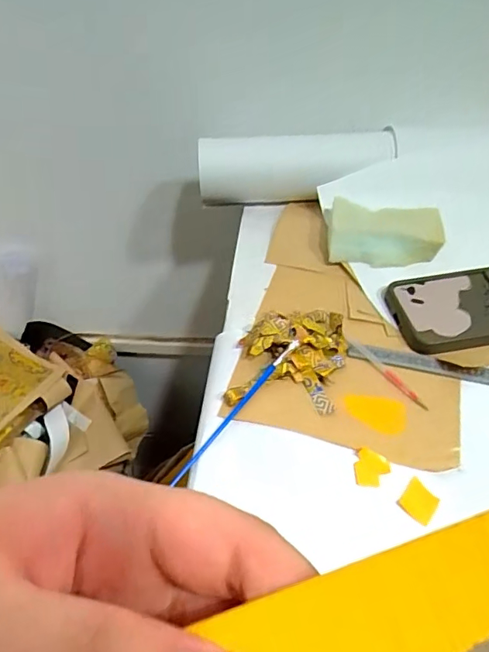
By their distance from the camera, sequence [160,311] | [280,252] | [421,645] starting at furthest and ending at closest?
[160,311]
[280,252]
[421,645]

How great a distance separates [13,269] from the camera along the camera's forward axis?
736 mm

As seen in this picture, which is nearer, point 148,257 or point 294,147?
point 294,147

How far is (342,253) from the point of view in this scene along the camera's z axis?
1.569ft

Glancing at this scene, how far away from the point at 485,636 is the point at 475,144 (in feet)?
1.751

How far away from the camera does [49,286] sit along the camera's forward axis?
0.803m

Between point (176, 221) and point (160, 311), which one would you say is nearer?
point (176, 221)

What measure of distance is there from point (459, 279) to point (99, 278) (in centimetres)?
54.1

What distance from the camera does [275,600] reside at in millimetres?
112

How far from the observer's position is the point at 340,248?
478mm

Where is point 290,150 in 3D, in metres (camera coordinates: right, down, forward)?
(0.050, -0.189, 0.541)

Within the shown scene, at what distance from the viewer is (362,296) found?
45.6 cm

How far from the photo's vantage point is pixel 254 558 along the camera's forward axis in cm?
12.1

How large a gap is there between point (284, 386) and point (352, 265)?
0.517 feet

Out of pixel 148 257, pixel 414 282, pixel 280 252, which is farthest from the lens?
pixel 148 257

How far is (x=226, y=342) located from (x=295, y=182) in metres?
0.230

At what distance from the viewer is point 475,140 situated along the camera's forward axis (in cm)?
52.4

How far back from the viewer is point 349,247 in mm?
476

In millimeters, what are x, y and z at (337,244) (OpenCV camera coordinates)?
(88, -77, 477)

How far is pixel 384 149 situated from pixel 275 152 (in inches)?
4.47

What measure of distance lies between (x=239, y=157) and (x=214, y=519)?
18.40 inches

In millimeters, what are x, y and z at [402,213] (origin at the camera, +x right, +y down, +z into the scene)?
(149, -106, 475)

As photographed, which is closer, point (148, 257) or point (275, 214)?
point (275, 214)
